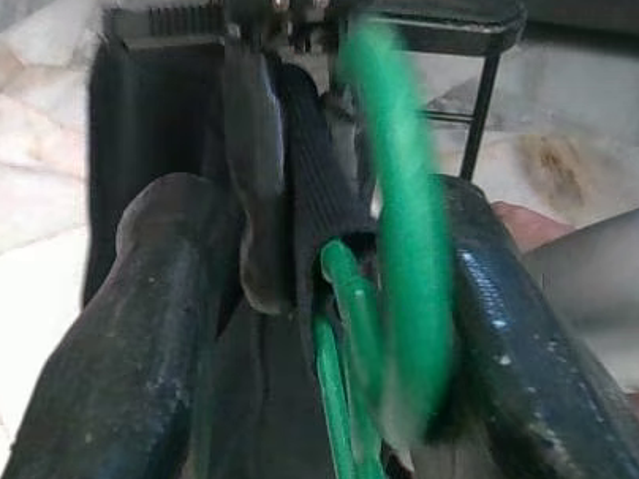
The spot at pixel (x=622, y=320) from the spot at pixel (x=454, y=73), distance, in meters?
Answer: Roughly 0.958 m.
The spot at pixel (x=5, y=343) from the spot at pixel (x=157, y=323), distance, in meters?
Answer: Roughly 0.927 m.
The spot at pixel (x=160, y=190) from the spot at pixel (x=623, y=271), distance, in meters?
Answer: Roughly 0.320 m.
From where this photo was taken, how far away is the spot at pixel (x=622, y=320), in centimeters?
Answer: Roughly 35.9 cm.
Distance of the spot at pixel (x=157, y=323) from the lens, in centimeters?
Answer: Roughly 6.3 cm.
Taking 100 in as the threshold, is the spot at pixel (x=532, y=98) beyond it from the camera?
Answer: No.
